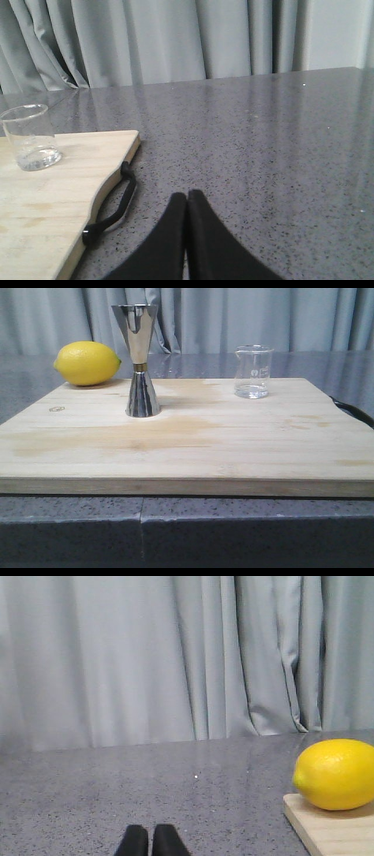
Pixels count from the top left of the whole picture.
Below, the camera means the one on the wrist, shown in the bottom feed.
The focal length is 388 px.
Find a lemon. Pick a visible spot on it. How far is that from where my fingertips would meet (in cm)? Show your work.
Where the fingertips would meet: at (149, 851), depth ≈ 11.6 cm
Lemon: at (340, 773), depth ≈ 33.2 cm
Ahead = object depth − fingertip depth = 33.2 − 11.6 = 21.6 cm
Right of the fingertips ≈ 16.1 cm
Down from the fingertips ≈ -0.6 cm
Total distance = √(ahead² + right² + down²) = √(21.6² + 16.1² + (-0.6)²) = 26.9 cm
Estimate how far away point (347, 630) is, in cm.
67.9
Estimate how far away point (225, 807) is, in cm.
43.6
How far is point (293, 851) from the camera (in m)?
0.337
